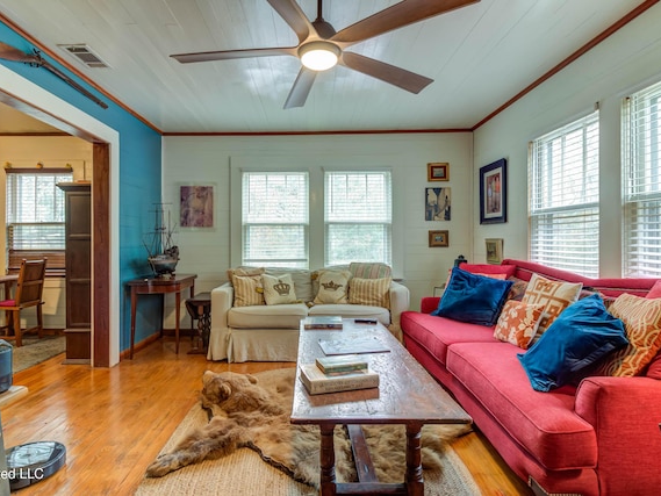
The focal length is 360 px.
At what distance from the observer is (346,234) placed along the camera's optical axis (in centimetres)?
453

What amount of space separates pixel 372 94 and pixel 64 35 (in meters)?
2.41

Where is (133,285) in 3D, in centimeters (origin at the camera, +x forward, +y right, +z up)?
(355, -198, -37)

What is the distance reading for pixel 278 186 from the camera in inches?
178

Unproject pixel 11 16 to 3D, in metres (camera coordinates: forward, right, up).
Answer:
(2.13, -1.96, 1.41)

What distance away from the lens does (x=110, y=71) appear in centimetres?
284

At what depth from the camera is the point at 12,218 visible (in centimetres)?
448

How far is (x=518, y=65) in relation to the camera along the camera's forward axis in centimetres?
293

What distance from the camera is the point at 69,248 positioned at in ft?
11.1

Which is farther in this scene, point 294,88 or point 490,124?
point 490,124

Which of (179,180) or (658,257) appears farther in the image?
(179,180)

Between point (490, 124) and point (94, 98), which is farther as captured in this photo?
point (490, 124)

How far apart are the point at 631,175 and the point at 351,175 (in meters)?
2.75

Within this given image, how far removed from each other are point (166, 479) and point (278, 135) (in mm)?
3762

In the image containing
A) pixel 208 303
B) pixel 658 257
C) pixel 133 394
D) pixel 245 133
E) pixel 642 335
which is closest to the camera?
pixel 642 335

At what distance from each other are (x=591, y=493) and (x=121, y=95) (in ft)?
13.9

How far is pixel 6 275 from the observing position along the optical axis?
4243 mm

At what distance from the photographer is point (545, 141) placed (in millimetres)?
3234

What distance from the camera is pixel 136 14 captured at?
2124 millimetres

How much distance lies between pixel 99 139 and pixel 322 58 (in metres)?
2.41

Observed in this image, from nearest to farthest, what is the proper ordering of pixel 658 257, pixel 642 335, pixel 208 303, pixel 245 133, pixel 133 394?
pixel 642 335, pixel 658 257, pixel 133 394, pixel 208 303, pixel 245 133

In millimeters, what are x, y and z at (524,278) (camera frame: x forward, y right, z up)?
(3082, 1604, -251)

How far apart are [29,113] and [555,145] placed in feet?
13.4
